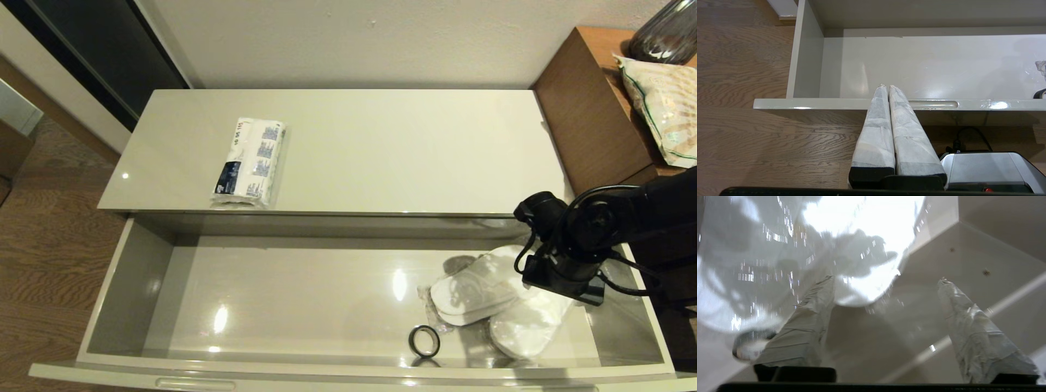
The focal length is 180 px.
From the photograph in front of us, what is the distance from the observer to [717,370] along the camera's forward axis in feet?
0.952
